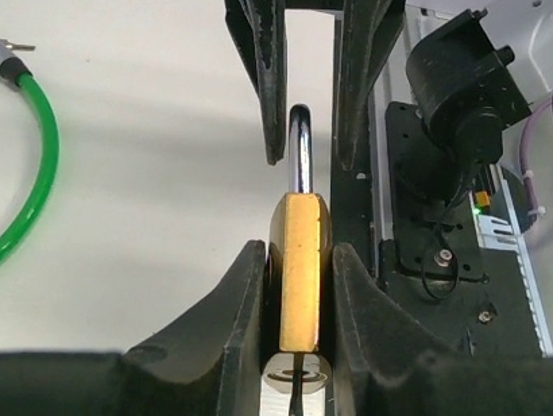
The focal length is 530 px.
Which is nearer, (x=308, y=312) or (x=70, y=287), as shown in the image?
(x=308, y=312)

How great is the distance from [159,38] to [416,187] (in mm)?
305

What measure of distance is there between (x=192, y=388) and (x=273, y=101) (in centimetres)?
11.7

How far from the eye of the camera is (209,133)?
18.51 inches

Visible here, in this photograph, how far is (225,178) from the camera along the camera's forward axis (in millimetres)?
440

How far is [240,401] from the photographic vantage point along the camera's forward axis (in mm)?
78

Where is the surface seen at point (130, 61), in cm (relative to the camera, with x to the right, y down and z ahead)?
(-14.2, -14.3, 51.5)

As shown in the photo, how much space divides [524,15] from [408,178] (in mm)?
160

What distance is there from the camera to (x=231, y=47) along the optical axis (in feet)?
1.81

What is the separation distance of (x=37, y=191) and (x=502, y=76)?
337 mm

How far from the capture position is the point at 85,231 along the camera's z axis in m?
0.39

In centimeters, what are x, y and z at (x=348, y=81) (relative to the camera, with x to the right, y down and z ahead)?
(2.1, -3.7, 15.2)

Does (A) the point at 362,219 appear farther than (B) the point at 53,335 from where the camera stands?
Yes

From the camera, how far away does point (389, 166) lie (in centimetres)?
47.4

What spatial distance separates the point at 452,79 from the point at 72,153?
30.1cm

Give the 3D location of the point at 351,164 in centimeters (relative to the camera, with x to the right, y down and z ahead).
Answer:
(2.4, -1.4, 16.4)

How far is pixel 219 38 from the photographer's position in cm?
56.0

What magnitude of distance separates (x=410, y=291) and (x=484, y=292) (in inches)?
2.36

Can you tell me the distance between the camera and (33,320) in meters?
0.34

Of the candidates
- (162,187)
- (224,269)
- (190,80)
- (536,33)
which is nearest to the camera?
(536,33)

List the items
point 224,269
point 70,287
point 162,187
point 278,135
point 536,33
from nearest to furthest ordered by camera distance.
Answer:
point 278,135 → point 536,33 → point 70,287 → point 224,269 → point 162,187

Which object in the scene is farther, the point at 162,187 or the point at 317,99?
the point at 317,99

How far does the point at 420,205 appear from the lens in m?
0.44
